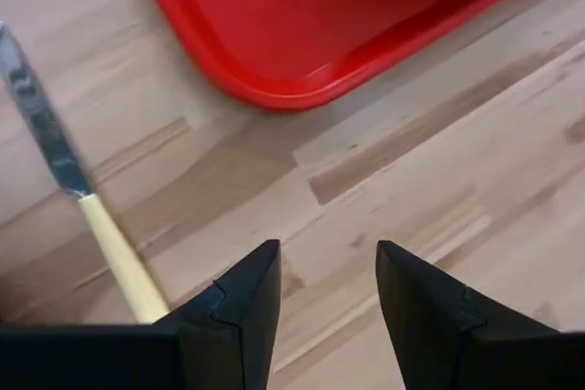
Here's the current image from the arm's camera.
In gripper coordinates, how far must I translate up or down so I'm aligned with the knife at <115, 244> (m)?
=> down by 0.048
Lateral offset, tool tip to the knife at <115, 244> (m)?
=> left by 0.129
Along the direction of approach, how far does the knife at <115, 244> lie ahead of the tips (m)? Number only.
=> 0.101
